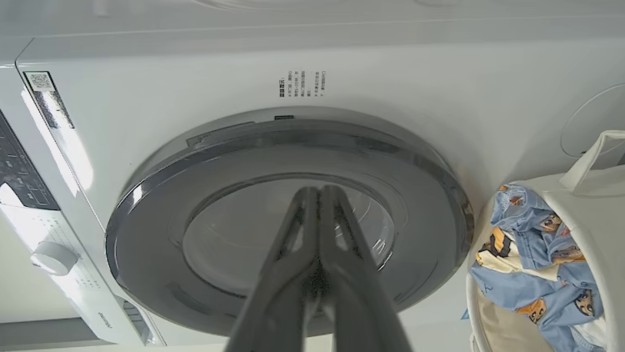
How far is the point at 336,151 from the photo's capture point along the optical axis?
0.44 metres

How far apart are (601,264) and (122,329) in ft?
2.51

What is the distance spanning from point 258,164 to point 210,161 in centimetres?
5.2

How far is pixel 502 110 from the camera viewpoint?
46.1cm

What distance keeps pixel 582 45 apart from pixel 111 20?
503 millimetres

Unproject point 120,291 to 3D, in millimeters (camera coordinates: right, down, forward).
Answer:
(-312, 187, 687)

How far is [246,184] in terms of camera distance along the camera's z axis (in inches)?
19.33

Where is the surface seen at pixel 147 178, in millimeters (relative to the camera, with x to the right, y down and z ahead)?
(-181, 3, 453)

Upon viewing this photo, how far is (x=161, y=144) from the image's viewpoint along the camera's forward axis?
0.46m

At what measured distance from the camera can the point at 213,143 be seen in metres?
0.43

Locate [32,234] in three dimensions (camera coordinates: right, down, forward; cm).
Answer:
(-38.5, 8.1, 57.3)

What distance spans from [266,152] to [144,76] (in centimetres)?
14.1

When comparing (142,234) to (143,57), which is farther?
(142,234)

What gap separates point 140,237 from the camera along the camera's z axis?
1.747 ft

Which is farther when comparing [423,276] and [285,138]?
[423,276]

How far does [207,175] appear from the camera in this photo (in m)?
0.46

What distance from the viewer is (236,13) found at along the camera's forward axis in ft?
1.43

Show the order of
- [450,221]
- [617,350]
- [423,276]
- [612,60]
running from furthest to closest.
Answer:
[423,276]
[450,221]
[612,60]
[617,350]

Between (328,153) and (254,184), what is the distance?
105 millimetres

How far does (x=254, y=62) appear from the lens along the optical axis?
391 millimetres

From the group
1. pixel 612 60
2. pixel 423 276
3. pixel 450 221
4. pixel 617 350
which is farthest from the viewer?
pixel 423 276

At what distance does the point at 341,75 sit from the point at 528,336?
1.597ft

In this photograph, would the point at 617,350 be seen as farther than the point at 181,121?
No
